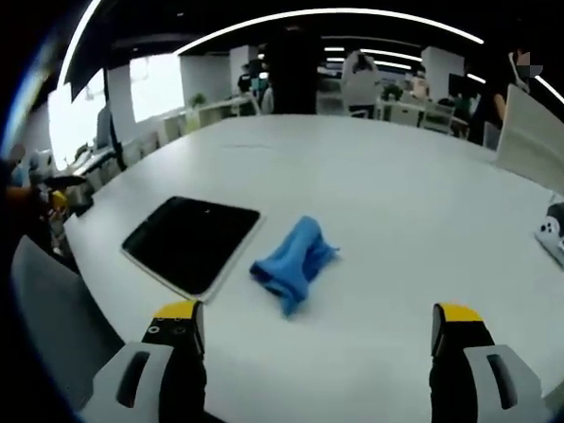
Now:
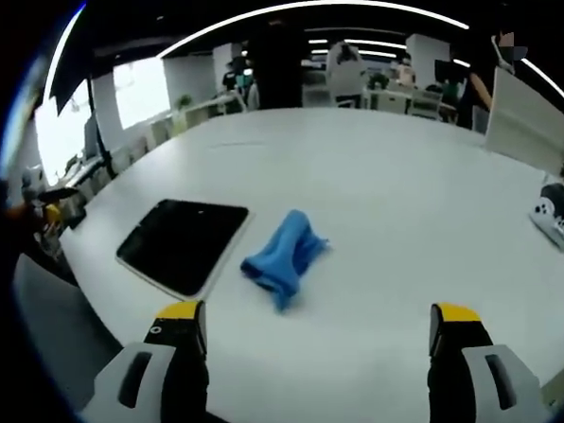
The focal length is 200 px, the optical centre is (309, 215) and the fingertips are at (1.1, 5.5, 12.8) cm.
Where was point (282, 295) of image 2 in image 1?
[291, 300]
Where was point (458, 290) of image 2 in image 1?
[462, 298]
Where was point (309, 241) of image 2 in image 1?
[320, 249]
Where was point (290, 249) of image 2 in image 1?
[301, 255]
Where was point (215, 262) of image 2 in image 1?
[224, 263]
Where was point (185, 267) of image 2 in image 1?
[191, 265]
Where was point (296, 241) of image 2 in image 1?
[307, 247]
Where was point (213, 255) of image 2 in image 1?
[222, 256]
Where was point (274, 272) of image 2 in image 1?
[284, 276]
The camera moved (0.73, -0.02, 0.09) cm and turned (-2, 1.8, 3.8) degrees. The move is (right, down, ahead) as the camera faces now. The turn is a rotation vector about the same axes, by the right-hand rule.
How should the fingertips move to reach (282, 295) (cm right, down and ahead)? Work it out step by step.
Match in image 1: (291, 300)
Lens distortion: small
With the camera's turn undone = (291, 300) rotated by (2, -1.8, -3.8) degrees = (290, 293)
Shift in x = 290 - 282 = 8 px, too small to triangulate
Depth ≈ 16.2 cm
Right of the camera ≈ -2.3 cm
Down from the camera ≈ 7.0 cm
Offset = (right, down, depth) - fingertips = (-2.3, 7.0, 16.2) - (1.1, 5.5, 12.8) = (-3.4, 1.5, 3.4) cm
If I closed now, would that point be between the fingertips? no
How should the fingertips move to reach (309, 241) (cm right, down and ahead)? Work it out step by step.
Match in image 1: (320, 249)
Lens distortion: small
With the camera's turn undone = (320, 249) rotated by (2, -1.8, -3.8) degrees = (316, 241)
Shift in x = 316 - 309 = 7 px, too small to triangulate
Depth ≈ 22.2 cm
Right of the camera ≈ 0.1 cm
Down from the camera ≈ 3.0 cm
Offset = (right, down, depth) - fingertips = (0.1, 3.0, 22.2) - (1.1, 5.5, 12.8) = (-1.0, -2.5, 9.4) cm
If I closed now, would that point be between the fingertips? no
